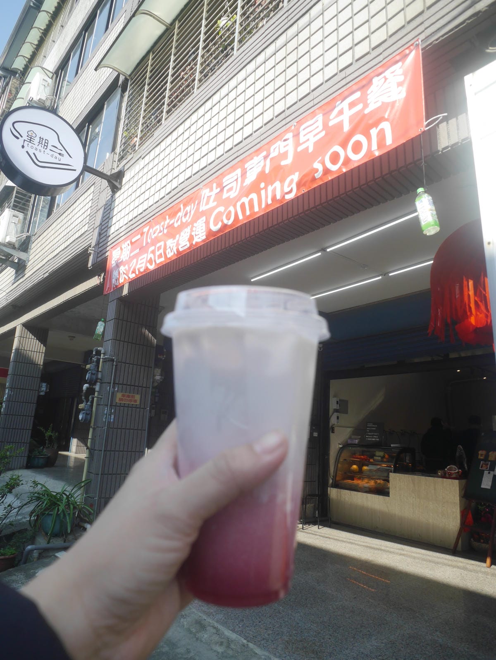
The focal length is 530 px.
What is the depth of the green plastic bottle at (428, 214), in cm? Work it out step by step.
Edges: (420, 187), (432, 235)
Physical size ≈ 21.2 cm
Apparent size = sqrt((432 - 420)^2 + (235 - 187)^2) = 49 px
Depth = focal length * physical size / apparent size = 530 * 21.2 / 49 = 229.3 cm
